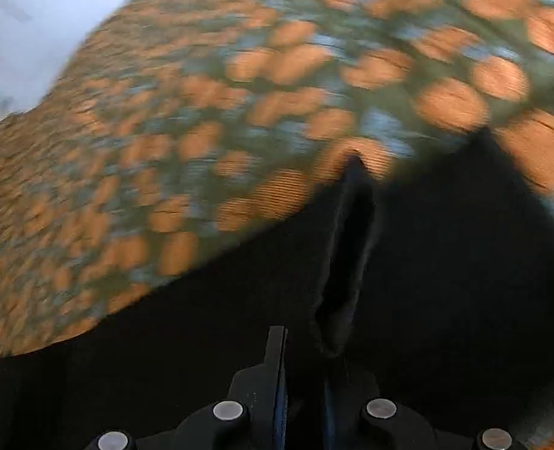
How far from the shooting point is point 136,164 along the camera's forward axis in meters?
0.43

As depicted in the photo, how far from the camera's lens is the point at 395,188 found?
18.6 cm

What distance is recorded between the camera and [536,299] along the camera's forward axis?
0.368ft

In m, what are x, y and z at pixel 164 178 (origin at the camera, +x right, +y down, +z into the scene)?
(-0.115, -0.048, 0.371)

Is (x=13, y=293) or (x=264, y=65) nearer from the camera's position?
(x=264, y=65)

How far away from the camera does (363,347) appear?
15.2 centimetres

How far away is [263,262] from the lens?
22.3cm

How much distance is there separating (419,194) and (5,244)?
3.659ft

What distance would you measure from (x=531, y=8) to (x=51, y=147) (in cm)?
112.3

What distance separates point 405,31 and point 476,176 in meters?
0.15

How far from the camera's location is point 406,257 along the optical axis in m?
0.16

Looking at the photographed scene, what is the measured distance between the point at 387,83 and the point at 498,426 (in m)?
0.21

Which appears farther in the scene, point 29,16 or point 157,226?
point 29,16

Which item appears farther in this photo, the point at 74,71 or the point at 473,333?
the point at 74,71

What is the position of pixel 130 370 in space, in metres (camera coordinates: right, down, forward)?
(-0.118, 0.114, 0.266)

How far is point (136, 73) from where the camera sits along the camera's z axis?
23.92 inches

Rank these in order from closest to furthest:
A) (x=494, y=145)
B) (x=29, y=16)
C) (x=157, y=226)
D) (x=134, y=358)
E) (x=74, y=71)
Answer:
(x=494, y=145) < (x=134, y=358) < (x=157, y=226) < (x=74, y=71) < (x=29, y=16)

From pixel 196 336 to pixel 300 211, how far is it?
105 millimetres

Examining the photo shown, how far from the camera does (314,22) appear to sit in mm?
329

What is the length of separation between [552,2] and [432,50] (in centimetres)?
9.8

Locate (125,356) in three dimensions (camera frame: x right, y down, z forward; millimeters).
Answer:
(-128, 108, 280)

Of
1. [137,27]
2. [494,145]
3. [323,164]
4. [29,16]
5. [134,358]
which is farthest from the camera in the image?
[29,16]

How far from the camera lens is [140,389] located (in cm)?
24.8
